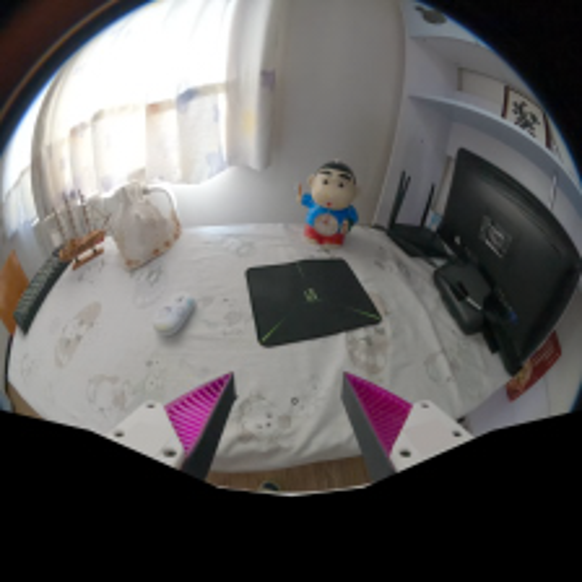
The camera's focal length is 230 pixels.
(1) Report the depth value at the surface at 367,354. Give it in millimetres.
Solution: Around 385 mm.
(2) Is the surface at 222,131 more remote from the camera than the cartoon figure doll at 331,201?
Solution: Yes.
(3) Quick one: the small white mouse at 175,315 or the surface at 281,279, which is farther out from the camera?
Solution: The surface at 281,279.
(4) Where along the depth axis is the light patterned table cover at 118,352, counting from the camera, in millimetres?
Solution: Around 317 mm.
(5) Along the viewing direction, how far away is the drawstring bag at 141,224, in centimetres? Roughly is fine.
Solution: Around 43 cm.
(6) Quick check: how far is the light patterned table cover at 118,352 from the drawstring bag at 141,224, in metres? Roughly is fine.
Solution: Around 0.29 m.
